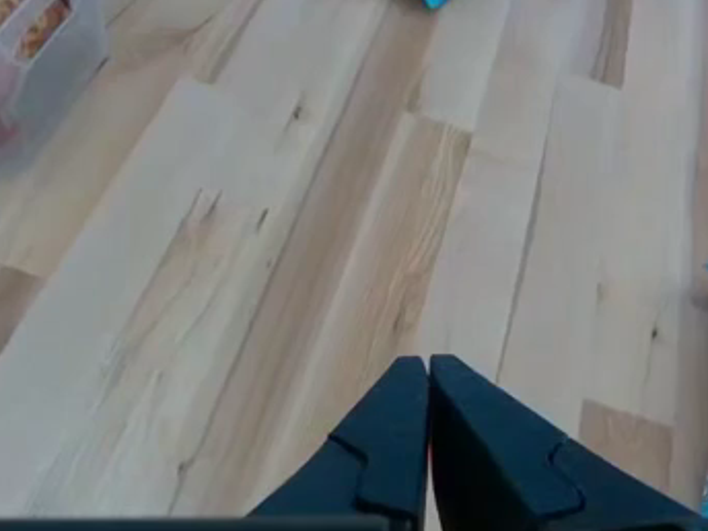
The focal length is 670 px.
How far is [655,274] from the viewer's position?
1.210 ft

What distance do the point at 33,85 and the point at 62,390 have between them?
154mm

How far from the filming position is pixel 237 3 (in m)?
0.440

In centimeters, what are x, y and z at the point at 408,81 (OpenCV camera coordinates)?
(3.4, -11.7, 42.2)

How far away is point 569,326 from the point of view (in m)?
0.345

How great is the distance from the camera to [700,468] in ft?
1.030

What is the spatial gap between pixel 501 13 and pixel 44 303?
35.4cm

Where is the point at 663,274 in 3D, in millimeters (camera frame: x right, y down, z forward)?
(173, 5, 370)

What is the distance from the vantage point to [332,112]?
0.400m

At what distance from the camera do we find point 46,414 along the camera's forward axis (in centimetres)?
28.8

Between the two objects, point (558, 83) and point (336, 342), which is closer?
point (336, 342)

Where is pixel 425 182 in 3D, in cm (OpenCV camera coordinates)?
(4.1, -4.8, 38.2)

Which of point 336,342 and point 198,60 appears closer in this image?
point 336,342

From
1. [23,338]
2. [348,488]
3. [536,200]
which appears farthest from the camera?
[536,200]

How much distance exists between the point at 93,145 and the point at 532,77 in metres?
0.277

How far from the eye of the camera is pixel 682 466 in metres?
0.313

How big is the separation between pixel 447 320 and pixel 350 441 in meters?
0.268

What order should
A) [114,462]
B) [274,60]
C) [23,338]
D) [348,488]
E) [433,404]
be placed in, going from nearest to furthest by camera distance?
[348,488] → [433,404] → [114,462] → [23,338] → [274,60]

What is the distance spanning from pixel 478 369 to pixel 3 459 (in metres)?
0.215

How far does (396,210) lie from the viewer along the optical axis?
369mm

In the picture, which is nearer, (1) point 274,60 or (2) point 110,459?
(2) point 110,459

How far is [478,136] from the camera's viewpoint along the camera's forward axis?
1.331 ft

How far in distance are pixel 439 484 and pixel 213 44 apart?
1.242 ft
